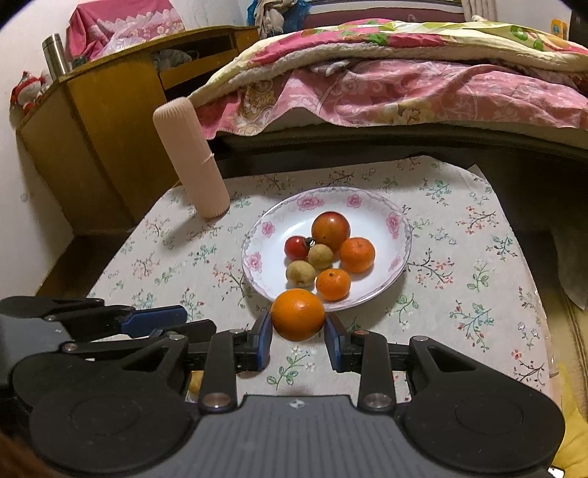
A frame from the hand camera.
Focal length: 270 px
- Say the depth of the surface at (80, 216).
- The surface at (80, 216) appears at a camera distance of 30.4 inches.
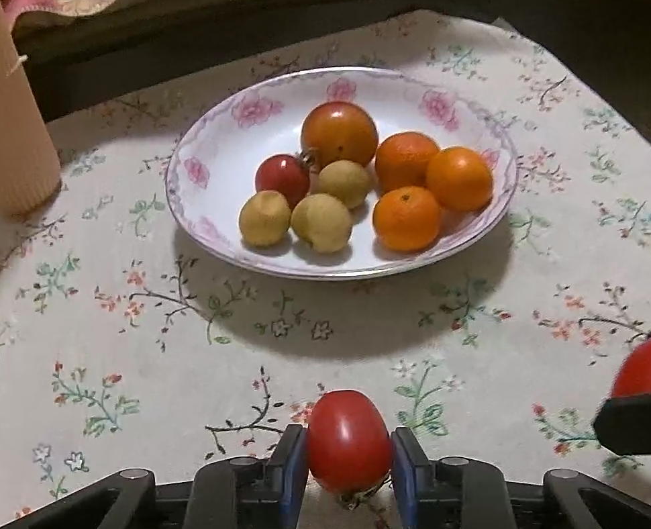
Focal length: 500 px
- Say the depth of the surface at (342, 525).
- The surface at (342, 525) appears at a camera distance of 6.6 inches.
